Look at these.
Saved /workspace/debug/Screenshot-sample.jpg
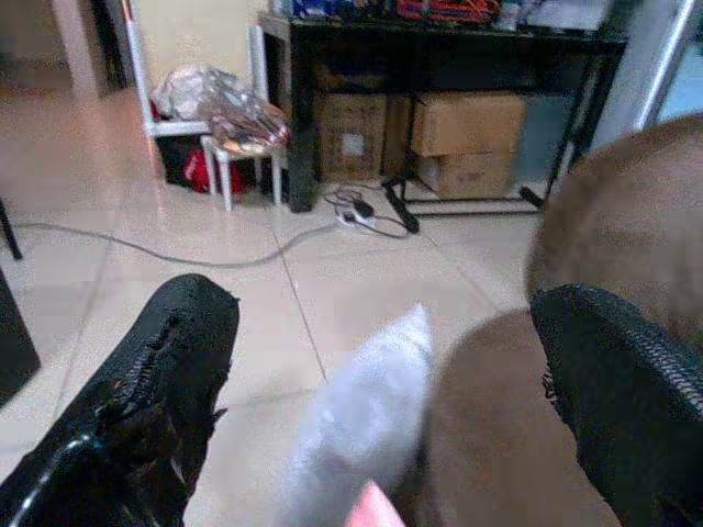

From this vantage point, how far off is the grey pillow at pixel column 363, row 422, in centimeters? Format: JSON {"value_cm": 47.3}
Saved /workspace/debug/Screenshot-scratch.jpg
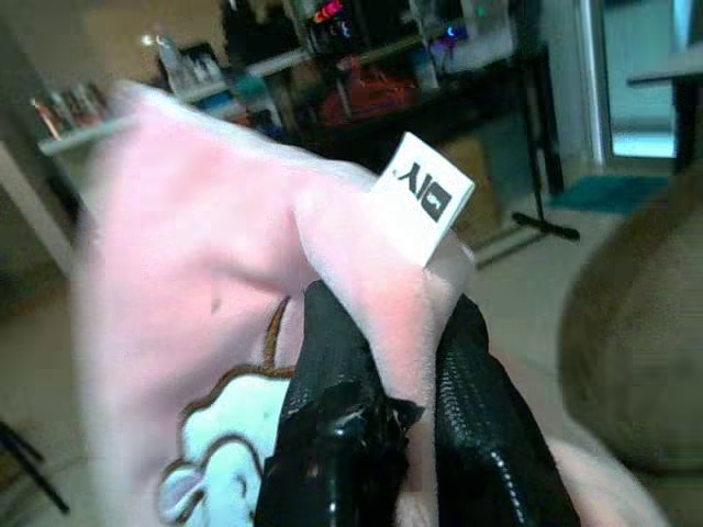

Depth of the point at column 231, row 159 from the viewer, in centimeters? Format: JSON {"value_cm": 13.2}
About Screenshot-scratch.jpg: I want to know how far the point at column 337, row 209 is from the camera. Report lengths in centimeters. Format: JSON {"value_cm": 8.5}
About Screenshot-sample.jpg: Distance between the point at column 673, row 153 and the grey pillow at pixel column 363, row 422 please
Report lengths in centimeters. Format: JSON {"value_cm": 49.2}
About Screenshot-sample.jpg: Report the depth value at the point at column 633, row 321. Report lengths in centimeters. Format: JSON {"value_cm": 7.3}
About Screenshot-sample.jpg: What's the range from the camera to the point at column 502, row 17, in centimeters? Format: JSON {"value_cm": 169.9}
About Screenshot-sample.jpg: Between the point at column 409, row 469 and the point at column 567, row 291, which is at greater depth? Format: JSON {"value": "point at column 409, row 469"}
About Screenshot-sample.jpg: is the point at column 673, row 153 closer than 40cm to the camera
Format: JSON {"value": false}
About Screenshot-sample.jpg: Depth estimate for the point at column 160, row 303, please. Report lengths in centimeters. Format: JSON {"value_cm": 8.1}
